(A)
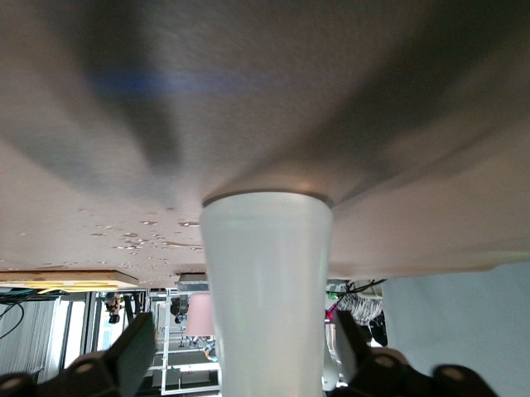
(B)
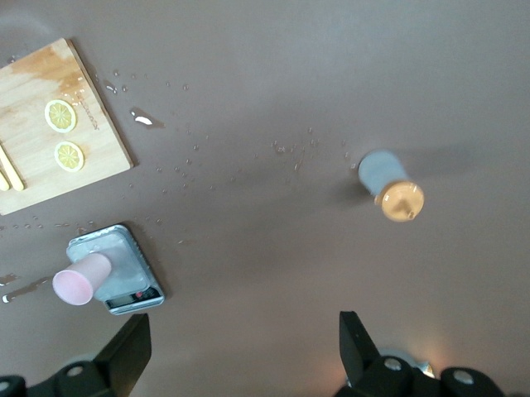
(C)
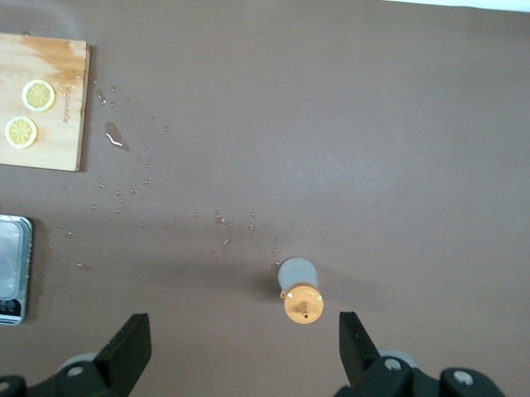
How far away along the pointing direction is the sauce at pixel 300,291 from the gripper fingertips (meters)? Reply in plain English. Looks like 0.260 metres.
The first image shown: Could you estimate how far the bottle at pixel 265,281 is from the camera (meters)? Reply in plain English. Looks like 0.143 metres.
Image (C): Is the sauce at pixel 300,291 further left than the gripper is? nope
